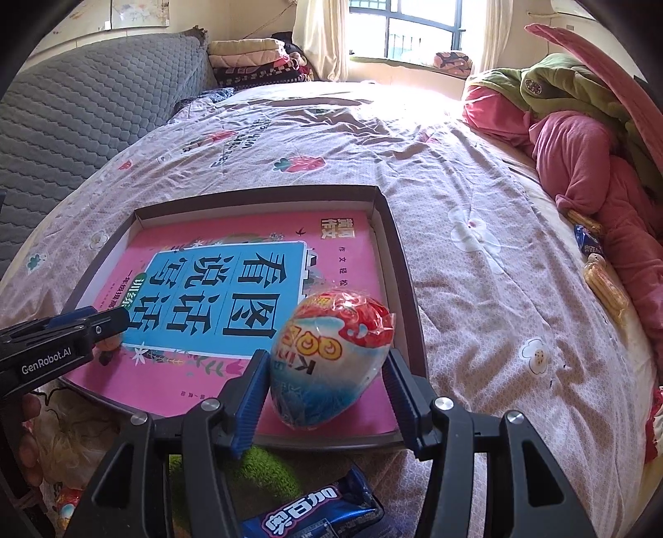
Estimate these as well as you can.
the foil-wrapped toy egg physical width: 4 centimetres
dist the pink flowered sheet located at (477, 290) to the foil-wrapped toy egg located at (327, 364): 16 centimetres
the pink flowered sheet distance from viewpoint: 19 centimetres
